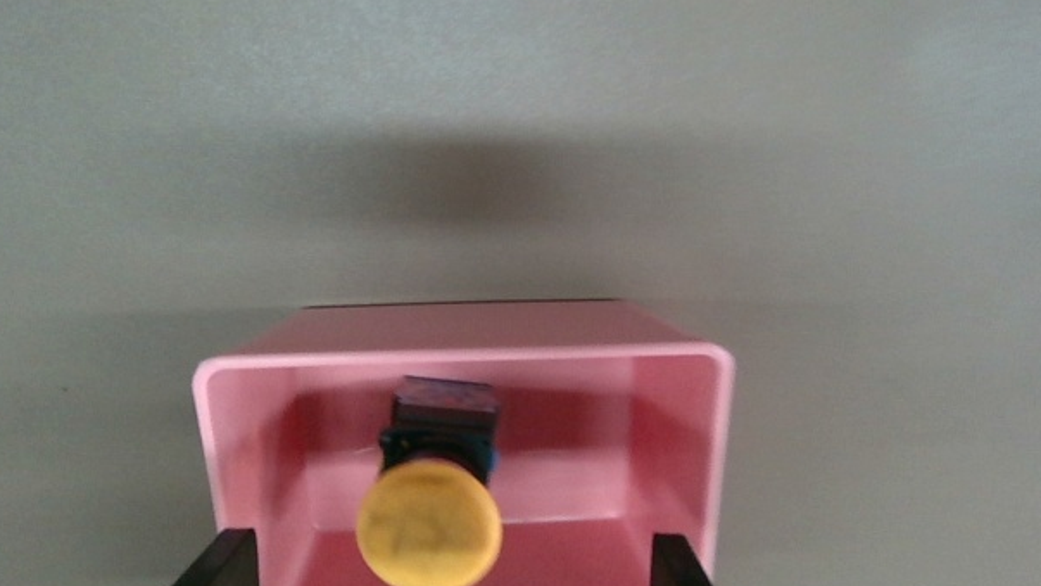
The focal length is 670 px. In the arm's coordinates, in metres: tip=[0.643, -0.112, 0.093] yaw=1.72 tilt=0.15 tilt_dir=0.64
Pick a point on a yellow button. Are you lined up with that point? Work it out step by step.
Yellow button: at (430, 526)
Spot straight below the gripper: (460, 524)
Gap right in the picture: about -0.008 m
Gap up in the picture: about -0.001 m
Picture right, in the arm's axes = (cos(yaw), sin(yaw)) = (cos(1.72), sin(1.72)) = (-0.149, 0.989)
Picture up, in the arm's axes = (-sin(yaw), cos(yaw)) = (-0.989, -0.149)
Move = gap right * picture right + gap up * picture up = -0.008 * (-0.149, 0.989) + (-0.001) * (-0.989, -0.149) = (0.002, -0.008) m
New position = tip + move = (0.643, -0.112) + (0.002, -0.008) = (0.645, -0.120) m
Distance to move = sqrt(0.002^2 + (-0.008)^2) = 0.008 m
Lined up (within 0.02 m)? 0.008 < 0.02, so yes
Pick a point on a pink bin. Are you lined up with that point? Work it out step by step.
Pink bin: at (698, 426)
Spot straight below the gripper: (460, 524)
Gap right in the picture: about 0.072 m
Gap up in the picture: about 0.013 m
Picture right, in the arm's axes = (cos(yaw), sin(yaw)) = (cos(1.72), sin(1.72)) = (-0.149, 0.989)
Picture up, in the arm's axes = (-sin(yaw), cos(yaw)) = (-0.989, -0.149)
Move = gap right * picture right + gap up * picture up = 0.072 * (-0.149, 0.989) + 0.013 * (-0.989, -0.149) = (-0.024, 0.069) m
New position = tip + move = (0.643, -0.112) + (-0.024, 0.069) = (0.619, -0.043) m
Distance to move = sqrt((-0.024)^2 + 0.069^2) = 0.073 m
Lined up (within 0.02 m)? 0.073 >= 0.02, so no
